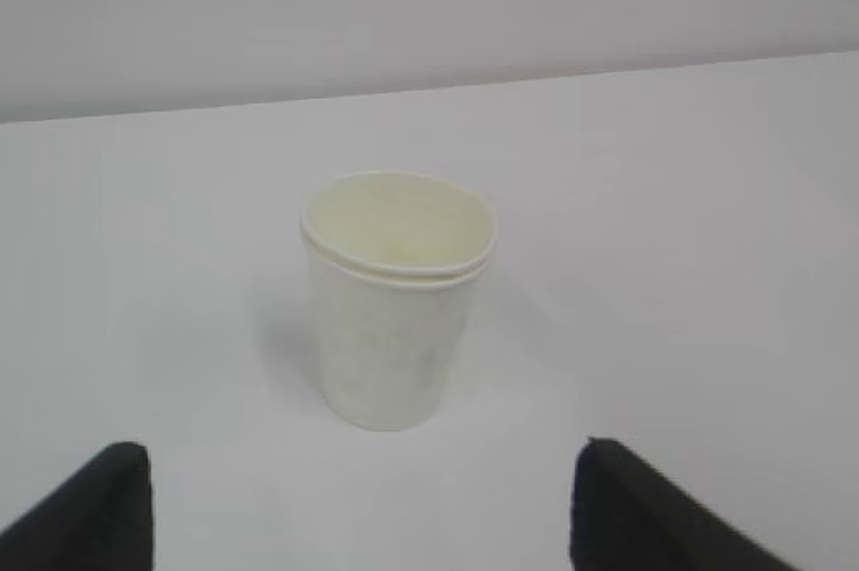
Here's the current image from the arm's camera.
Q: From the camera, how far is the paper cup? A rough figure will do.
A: It's 339 mm away.
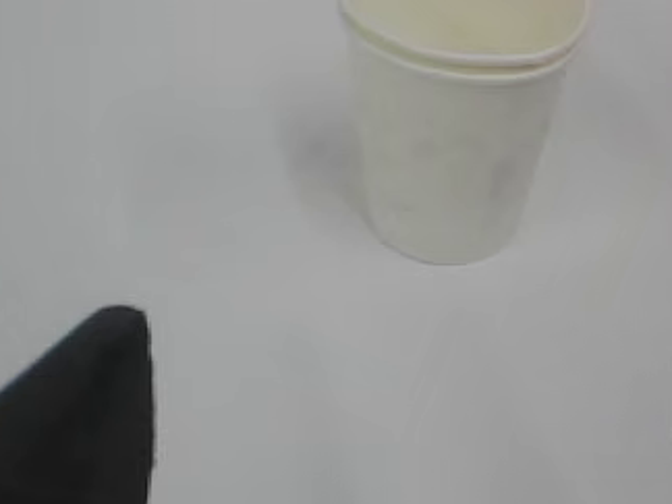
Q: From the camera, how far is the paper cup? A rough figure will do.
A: It's 336 mm away.
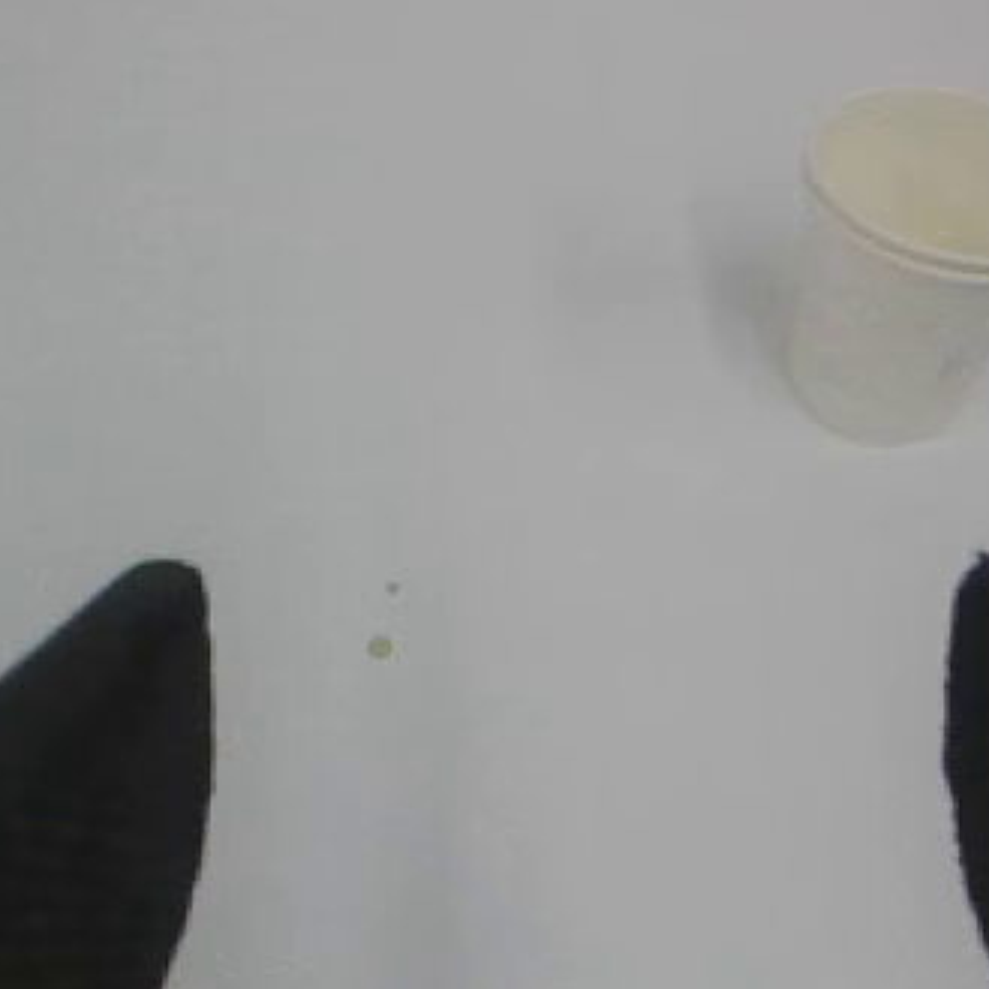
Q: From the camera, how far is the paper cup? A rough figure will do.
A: It's 434 mm away.
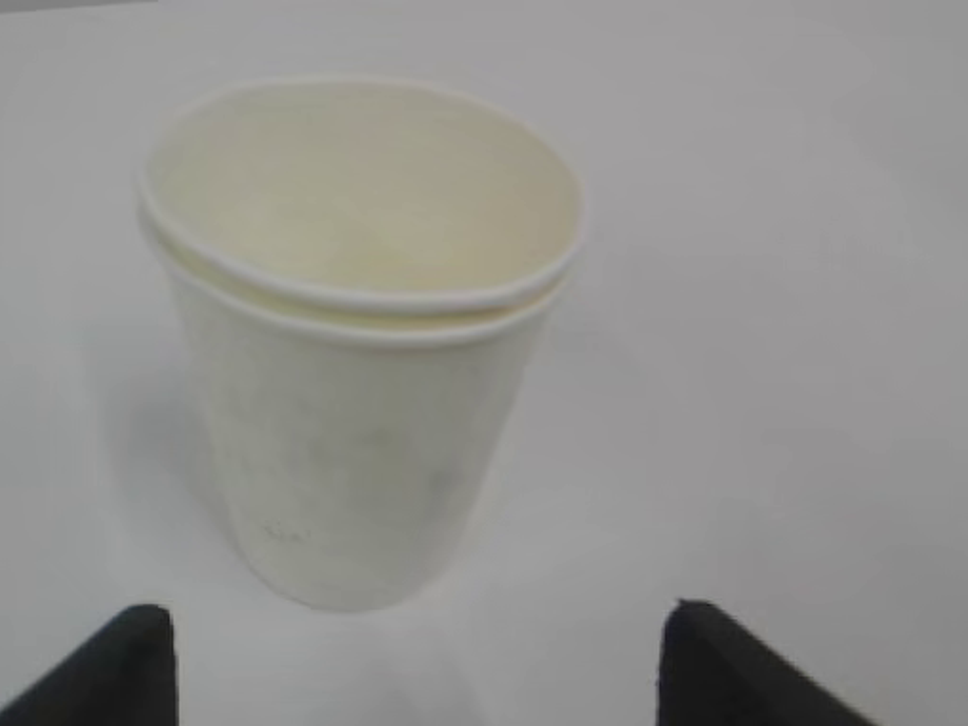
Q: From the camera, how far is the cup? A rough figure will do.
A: It's 195 mm away.
